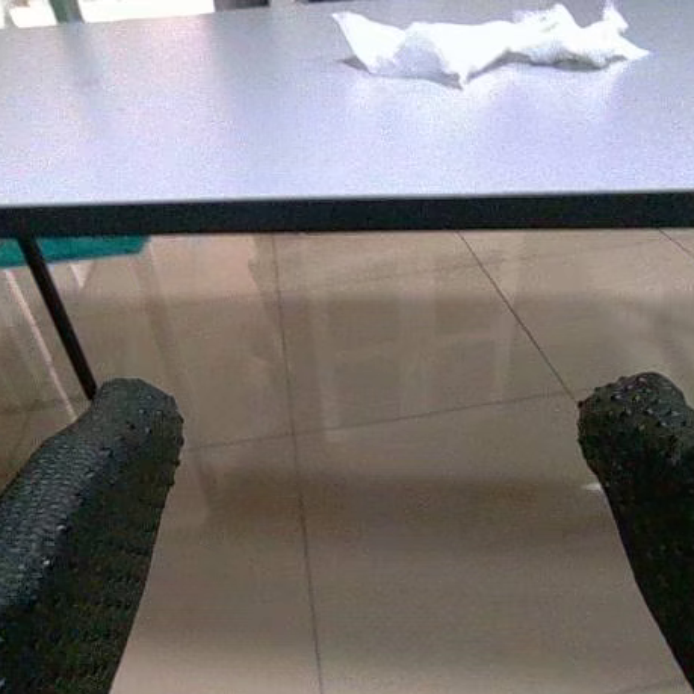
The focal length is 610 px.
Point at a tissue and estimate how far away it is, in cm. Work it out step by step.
Position in the image: (480, 41)
Endpoints: (353, 53), (631, 41)
Apparent size = √((631 - 353)² + (53 - 41)²) = 278 px
Physical size ≈ 19.7 cm
Distance = focal length × physical size / apparent size = 610 × 19.7 / 278 = 43.2 cm
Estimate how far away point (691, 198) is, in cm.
25.6
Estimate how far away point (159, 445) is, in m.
0.09
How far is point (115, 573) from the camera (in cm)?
7.5
